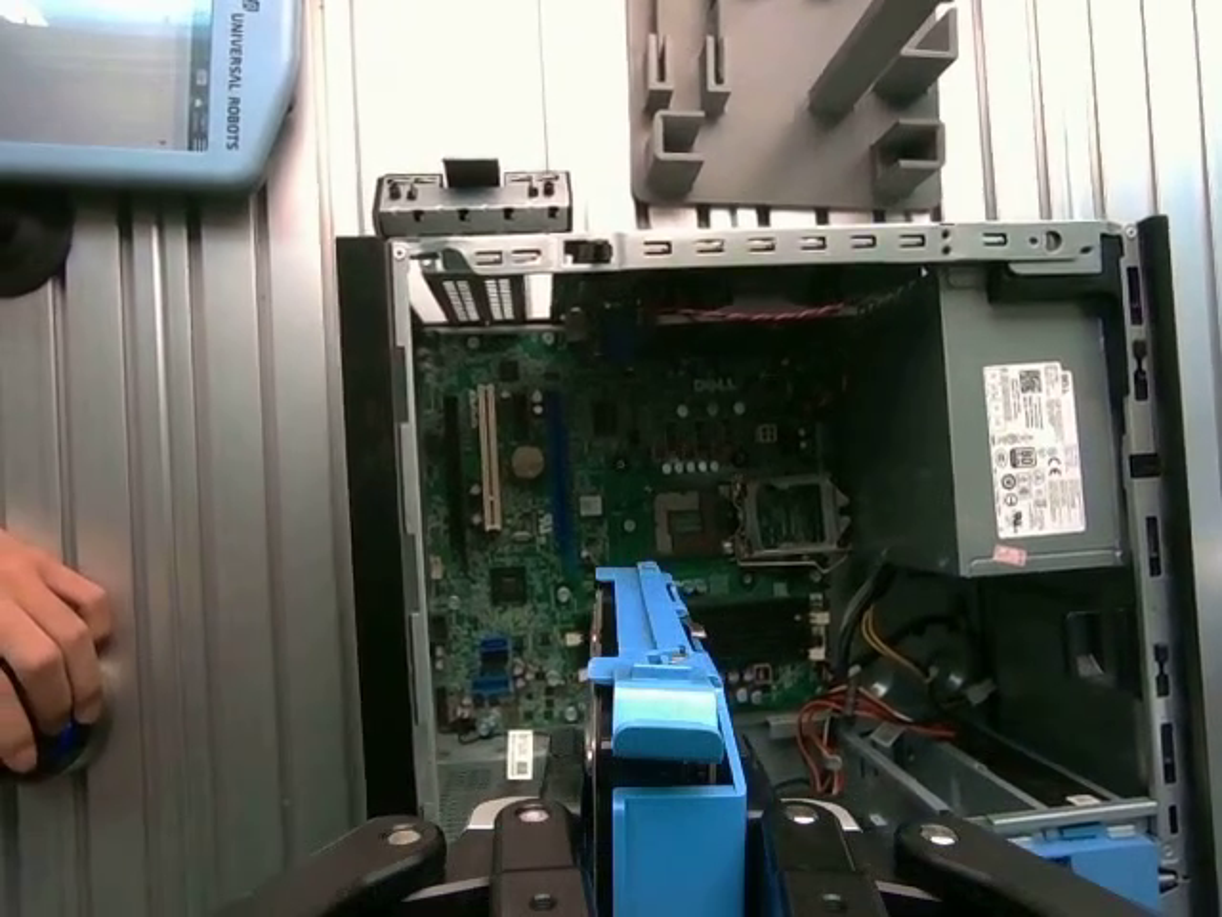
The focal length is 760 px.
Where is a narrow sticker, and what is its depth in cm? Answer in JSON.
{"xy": [1028, 396], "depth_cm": 33.9}
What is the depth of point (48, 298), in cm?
45.2
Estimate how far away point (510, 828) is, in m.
0.105
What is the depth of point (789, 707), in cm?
47.4
